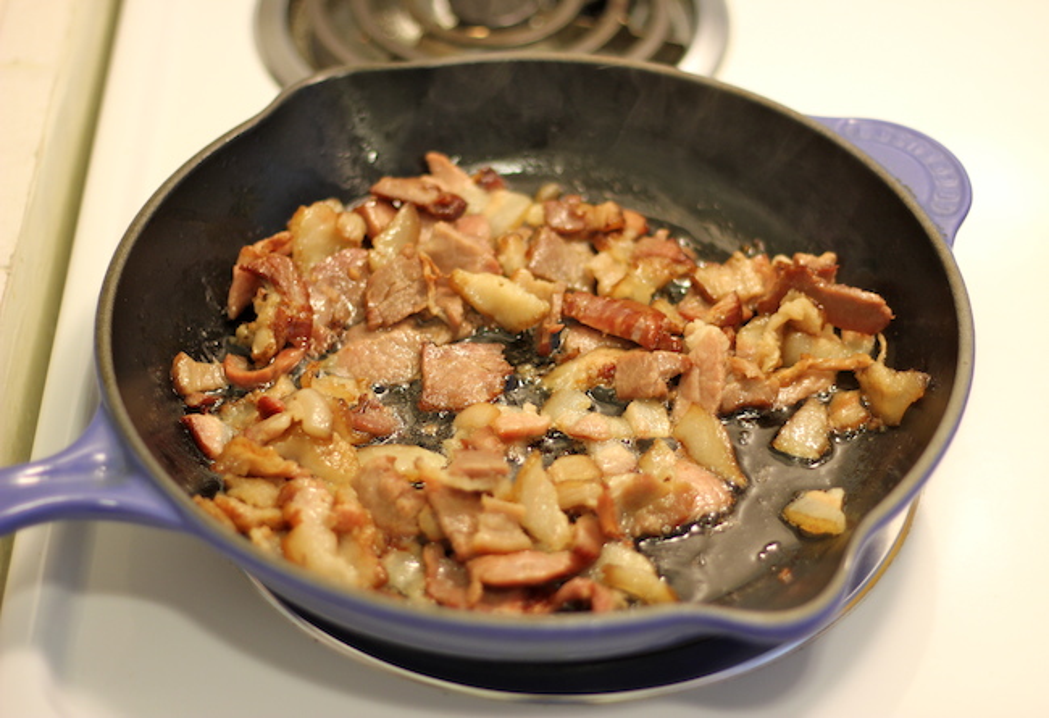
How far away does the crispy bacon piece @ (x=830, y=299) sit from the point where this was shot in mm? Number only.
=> 495
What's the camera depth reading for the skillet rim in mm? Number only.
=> 377
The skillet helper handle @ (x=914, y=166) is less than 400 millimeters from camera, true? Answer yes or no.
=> no
